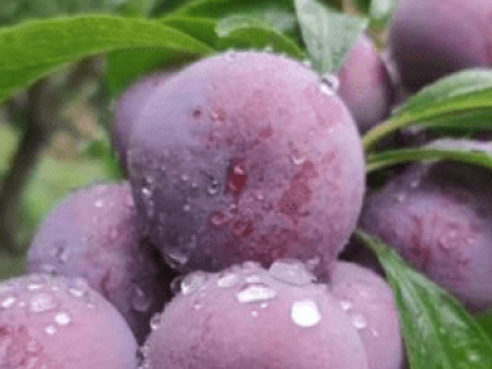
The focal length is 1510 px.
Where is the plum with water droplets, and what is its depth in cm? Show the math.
Pixel: (246, 165)
Endpoints: (130, 149), (362, 180)
Size in the image = sqrt((362 - 130)^2 + (180 - 149)^2) = 234 px
Physical size: about 4.1 cm
Depth = focal length * physical size / size in the image = 1510 * 4.1 / 234 = 26.5 cm
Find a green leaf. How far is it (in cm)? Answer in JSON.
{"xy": [0, 77], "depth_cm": 30.6}
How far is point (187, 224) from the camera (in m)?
0.268
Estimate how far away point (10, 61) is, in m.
0.300
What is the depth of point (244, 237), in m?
0.266
